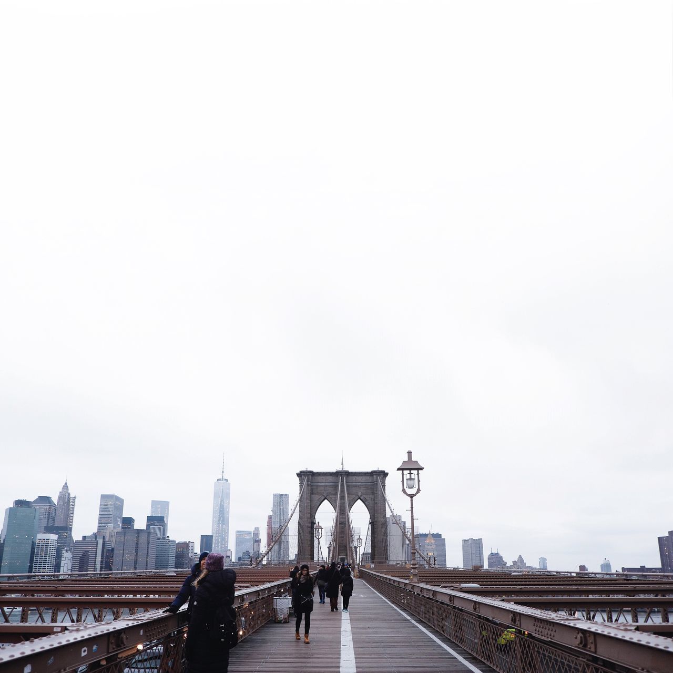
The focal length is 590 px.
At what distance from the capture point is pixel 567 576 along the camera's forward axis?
88.6 feet

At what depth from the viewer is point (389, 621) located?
592 inches

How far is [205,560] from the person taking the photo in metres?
6.57

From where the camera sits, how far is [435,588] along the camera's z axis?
1327 cm

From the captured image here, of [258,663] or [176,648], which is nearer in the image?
[176,648]

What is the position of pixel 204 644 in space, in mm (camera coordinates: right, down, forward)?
(-1348, 3138, 6043)

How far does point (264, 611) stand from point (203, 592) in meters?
9.78

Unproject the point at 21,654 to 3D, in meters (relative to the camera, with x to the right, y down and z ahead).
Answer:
(-2.16, 2.18, 4.06)

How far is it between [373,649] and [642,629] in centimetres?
503

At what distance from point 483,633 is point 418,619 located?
269 inches

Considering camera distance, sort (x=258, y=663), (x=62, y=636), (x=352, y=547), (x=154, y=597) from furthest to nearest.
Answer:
(x=352, y=547) > (x=154, y=597) > (x=258, y=663) > (x=62, y=636)

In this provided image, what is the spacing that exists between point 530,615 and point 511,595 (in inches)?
352

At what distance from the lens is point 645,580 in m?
27.5

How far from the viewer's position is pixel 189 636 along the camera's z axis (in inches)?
241

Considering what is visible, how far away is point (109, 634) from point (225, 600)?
119 centimetres

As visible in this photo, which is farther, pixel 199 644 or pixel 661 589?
pixel 661 589

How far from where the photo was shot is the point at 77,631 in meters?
5.09

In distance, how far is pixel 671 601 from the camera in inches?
476

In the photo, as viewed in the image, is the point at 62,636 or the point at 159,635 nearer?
the point at 62,636

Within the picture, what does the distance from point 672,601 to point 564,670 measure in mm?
7885

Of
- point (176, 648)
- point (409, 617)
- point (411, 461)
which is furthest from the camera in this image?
point (411, 461)

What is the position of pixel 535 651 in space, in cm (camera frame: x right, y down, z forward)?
(228, 361, 679)

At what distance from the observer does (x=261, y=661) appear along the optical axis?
9.48 m
